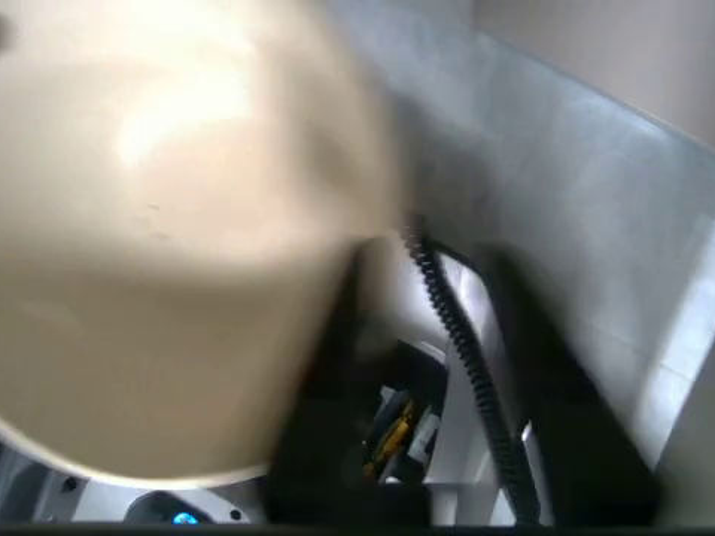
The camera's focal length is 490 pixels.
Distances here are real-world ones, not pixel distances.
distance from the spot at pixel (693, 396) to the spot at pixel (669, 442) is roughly 3 inches
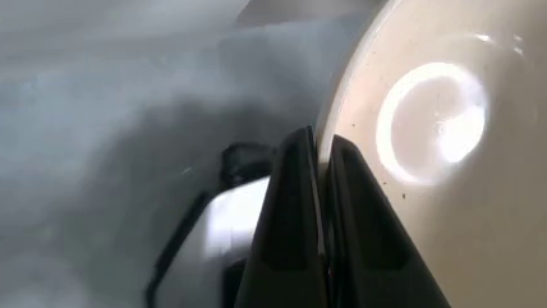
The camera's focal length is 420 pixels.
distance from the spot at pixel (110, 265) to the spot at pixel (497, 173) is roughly 26 inches
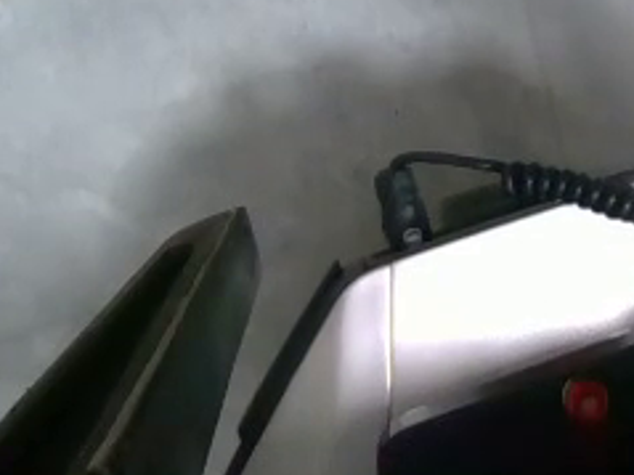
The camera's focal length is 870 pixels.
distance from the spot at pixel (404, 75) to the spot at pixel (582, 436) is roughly 13 inches
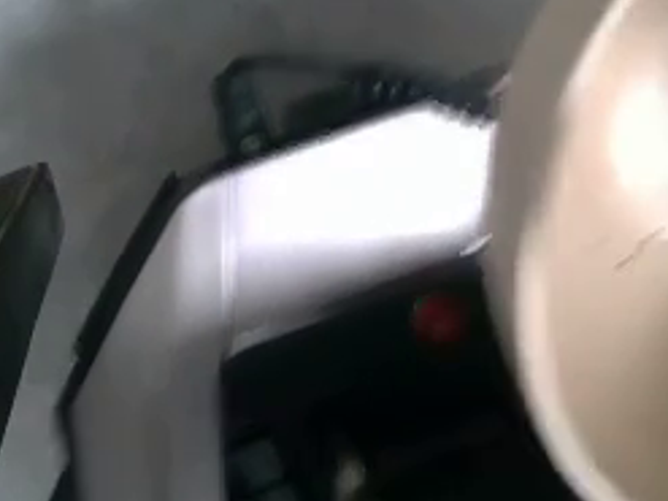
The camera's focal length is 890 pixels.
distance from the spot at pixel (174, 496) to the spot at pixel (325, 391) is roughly 4 inches
